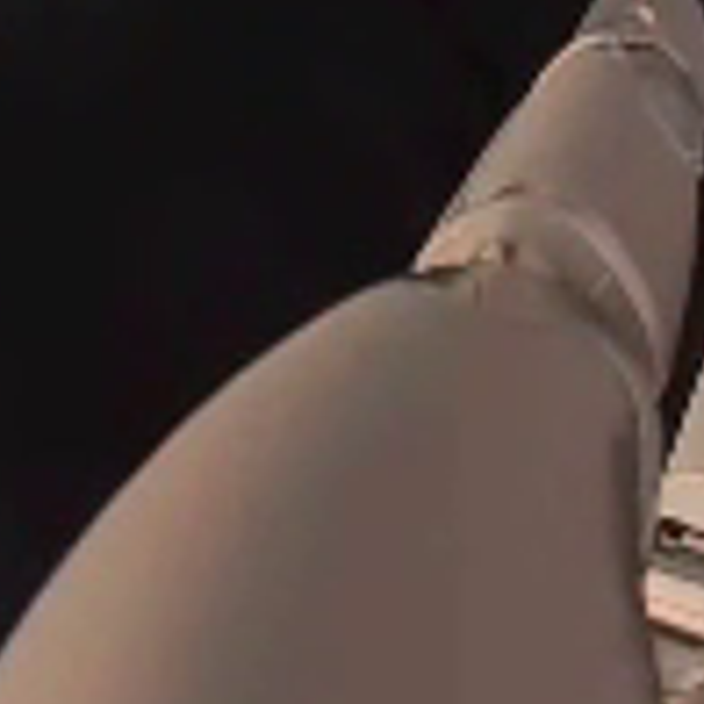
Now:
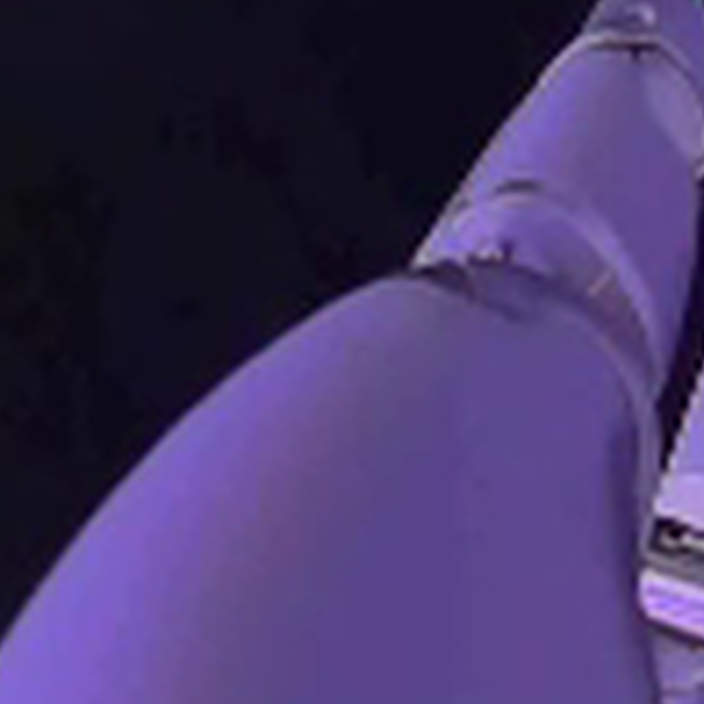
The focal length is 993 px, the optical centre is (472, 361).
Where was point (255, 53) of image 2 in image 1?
[278, 13]
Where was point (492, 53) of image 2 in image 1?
[511, 14]
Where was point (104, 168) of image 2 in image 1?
[129, 125]
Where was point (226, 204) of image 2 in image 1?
[250, 160]
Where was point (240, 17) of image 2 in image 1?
out of view
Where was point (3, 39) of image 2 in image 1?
out of view
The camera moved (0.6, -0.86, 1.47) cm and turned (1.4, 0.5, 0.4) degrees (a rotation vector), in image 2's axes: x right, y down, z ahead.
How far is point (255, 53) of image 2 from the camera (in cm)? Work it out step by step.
Match in image 1: (278, 13)
Lens distortion: too large to triangulate
Depth ≈ 64.8 cm
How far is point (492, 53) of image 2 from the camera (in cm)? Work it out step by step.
Match in image 1: (511, 14)
Lens distortion: too large to triangulate
Depth ≈ 61.4 cm
